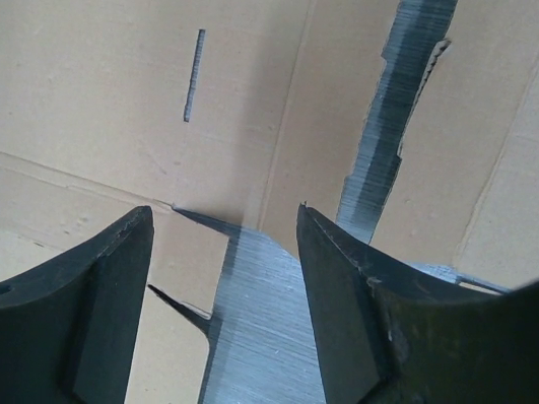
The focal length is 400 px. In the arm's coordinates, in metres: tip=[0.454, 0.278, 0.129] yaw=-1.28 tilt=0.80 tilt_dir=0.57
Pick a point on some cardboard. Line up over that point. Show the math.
Cardboard: pixel (470, 205)
Spot straight below the gripper: (271, 174)
Error right in the image ~ 0.114 m
Error up in the image ~ -0.013 m
Image right, in the arm's axes = (cos(yaw), sin(yaw)) = (cos(-1.28), sin(-1.28)) = (0.287, -0.958)
Image up, in the arm's axes = (-sin(yaw), cos(yaw)) = (0.958, 0.287)
Move = error right * image right + error up * image up = 0.114 * (0.287, -0.958) + (-0.013) * (0.958, 0.287) = (0.020, -0.113) m
New position = tip + move = (0.454, 0.278) + (0.020, -0.113) = (0.474, 0.165) m
Length of the move = sqrt(0.020**2 + (-0.113)**2) = 0.115 m
Already lined up (within 0.02 m)? 0.115 >= 0.02, so no
